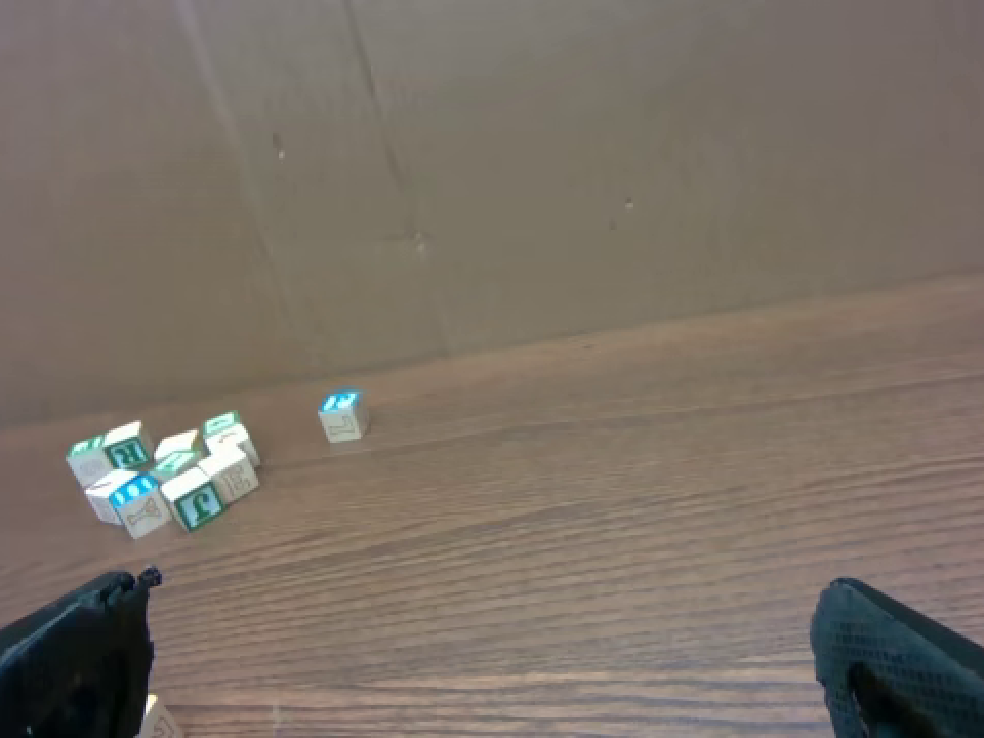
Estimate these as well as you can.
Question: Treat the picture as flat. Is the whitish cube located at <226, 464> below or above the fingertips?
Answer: The whitish cube located at <226, 464> appears above the fingertips in the picture.

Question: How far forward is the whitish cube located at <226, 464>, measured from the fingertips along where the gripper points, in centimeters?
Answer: Still 34.6 cm.

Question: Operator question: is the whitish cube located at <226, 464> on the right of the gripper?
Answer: No.

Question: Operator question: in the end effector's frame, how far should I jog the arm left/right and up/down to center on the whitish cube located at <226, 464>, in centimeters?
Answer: It's 20.3 cm to the left and 20.0 cm down.

